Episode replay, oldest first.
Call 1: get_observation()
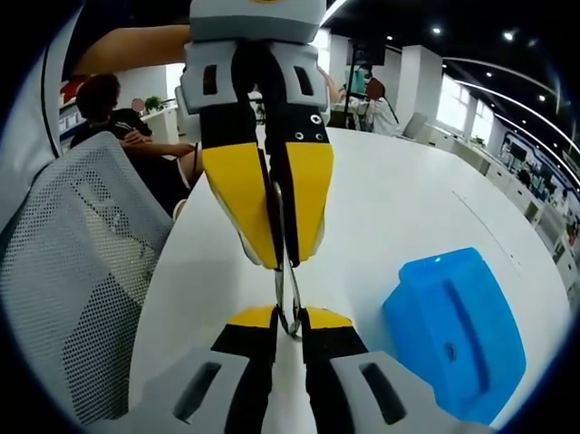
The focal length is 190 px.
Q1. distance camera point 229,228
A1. Approx. 21.5 centimeters.

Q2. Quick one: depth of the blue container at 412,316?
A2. Approx. 10.1 centimeters.

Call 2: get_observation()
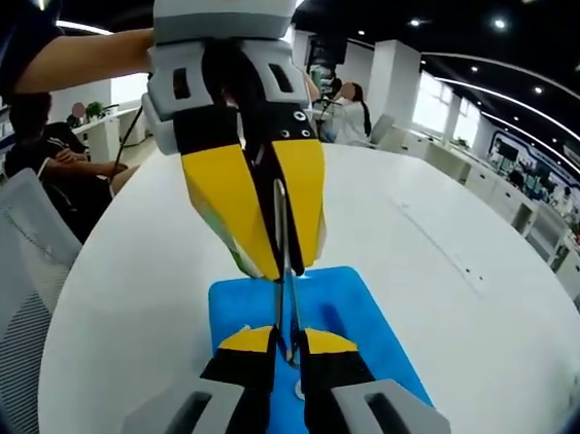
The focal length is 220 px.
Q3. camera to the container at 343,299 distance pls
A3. Approx. 18.2 centimeters.

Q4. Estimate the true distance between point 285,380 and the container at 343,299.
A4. Approx. 8.8 centimeters.

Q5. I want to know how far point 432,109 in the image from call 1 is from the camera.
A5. Approx. 280.4 centimeters.

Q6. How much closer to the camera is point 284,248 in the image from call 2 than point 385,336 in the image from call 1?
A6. 5.1 centimeters.

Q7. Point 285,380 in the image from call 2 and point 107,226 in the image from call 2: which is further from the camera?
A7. Point 107,226 in the image from call 2.

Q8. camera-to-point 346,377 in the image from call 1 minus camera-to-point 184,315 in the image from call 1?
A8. Approx. -8.6 centimeters.

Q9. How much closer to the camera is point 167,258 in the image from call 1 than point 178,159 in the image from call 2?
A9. 33.9 centimeters.

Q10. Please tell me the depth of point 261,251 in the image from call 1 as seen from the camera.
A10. Approx. 7.0 centimeters.

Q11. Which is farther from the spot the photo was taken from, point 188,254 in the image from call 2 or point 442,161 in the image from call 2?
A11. Point 442,161 in the image from call 2.

